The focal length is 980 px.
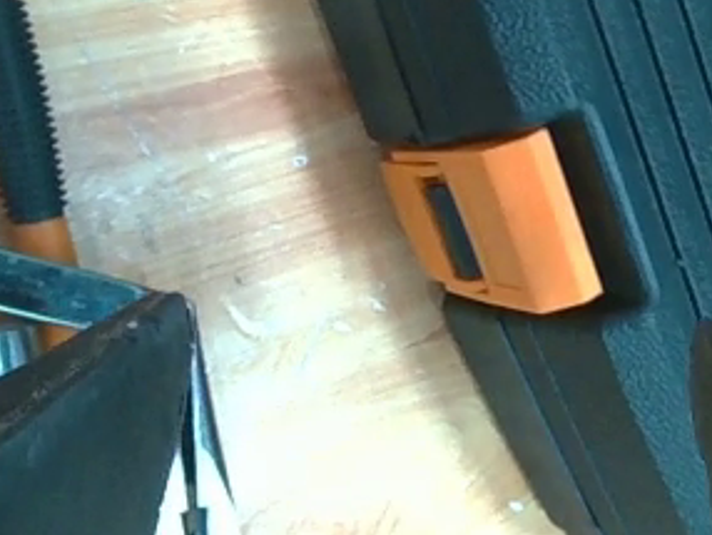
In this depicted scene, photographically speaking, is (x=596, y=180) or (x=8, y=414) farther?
(x=596, y=180)

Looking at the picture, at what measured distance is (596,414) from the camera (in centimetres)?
20.5

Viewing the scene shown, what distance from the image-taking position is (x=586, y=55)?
177 millimetres

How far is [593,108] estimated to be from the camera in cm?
17.8

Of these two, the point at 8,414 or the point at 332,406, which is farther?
the point at 332,406

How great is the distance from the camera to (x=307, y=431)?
227mm

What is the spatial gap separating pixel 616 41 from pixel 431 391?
0.102m

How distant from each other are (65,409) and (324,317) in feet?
0.409

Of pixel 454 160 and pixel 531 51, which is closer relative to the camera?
pixel 531 51

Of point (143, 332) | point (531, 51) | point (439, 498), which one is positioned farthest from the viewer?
point (439, 498)

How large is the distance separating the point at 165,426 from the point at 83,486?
0.030 meters

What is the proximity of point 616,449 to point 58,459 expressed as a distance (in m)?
0.136

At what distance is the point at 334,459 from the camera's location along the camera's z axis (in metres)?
0.231

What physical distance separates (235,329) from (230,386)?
0.013 meters

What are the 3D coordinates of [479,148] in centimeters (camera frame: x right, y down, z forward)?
(2.4, -2.3, 18.8)

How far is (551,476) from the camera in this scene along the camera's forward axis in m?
0.237

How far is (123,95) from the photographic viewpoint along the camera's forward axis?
0.660ft

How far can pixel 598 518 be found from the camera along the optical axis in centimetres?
23.1

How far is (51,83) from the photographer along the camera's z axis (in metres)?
0.194

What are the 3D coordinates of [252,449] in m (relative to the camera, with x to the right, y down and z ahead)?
(-0.022, 0.040, 0.221)

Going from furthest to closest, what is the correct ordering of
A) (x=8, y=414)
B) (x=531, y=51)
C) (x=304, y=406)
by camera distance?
(x=304, y=406) → (x=531, y=51) → (x=8, y=414)

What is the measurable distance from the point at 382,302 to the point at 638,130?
78 millimetres

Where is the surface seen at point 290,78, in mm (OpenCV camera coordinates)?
(-15, -43, 220)
